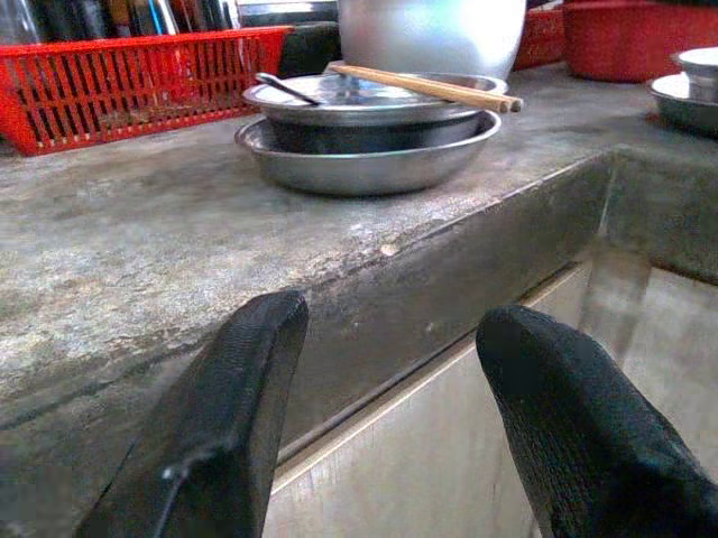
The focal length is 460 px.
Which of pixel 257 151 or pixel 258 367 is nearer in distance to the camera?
pixel 258 367

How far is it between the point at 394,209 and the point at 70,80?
326 millimetres

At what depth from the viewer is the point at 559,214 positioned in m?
0.304

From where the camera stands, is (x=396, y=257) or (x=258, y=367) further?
(x=396, y=257)

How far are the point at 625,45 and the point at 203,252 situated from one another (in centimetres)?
58.0

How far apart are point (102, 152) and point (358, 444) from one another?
0.332m

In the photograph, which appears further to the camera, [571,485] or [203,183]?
[203,183]

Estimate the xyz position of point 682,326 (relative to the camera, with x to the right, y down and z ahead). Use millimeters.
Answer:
(260, 45, 370)

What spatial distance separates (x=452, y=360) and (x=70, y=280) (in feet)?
0.677

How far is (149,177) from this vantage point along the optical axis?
0.324 meters

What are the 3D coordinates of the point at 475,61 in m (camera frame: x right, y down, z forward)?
(0.117, -0.217, 0.471)

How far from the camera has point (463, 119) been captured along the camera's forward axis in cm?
25.7

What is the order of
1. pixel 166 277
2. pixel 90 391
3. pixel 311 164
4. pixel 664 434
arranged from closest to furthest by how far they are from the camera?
pixel 664 434 < pixel 90 391 < pixel 166 277 < pixel 311 164

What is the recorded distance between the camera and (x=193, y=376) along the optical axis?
68 mm

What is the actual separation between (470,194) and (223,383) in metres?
0.220

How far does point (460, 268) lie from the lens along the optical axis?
24.7 centimetres

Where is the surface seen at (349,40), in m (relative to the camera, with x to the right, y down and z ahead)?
(-0.014, -0.251, 0.497)

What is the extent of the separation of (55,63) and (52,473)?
36.2cm

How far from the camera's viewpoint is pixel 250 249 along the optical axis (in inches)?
8.36

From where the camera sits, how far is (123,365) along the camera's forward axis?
0.146 metres

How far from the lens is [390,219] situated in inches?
9.26

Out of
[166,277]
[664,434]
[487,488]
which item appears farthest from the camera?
[487,488]

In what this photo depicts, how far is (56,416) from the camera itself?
137 mm
